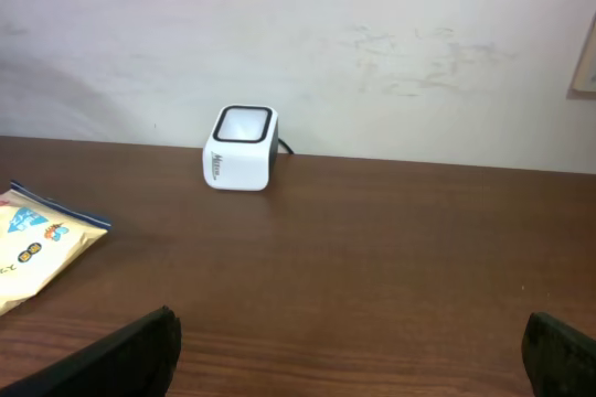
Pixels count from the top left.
Lateral shift needed to align the end effector with the yellow packet at (x=32, y=248), in centimetres? Count left as positive. Answer: 29.3
Along the tool's pointing axis, how far past the tip is the white scanner at (x=240, y=148), in centimetres? Answer: 39.0
Sideways, where's the white scanner at (x=240, y=148) compared to the fingertips, in centimetres? Positive means left. Answer: 15.0
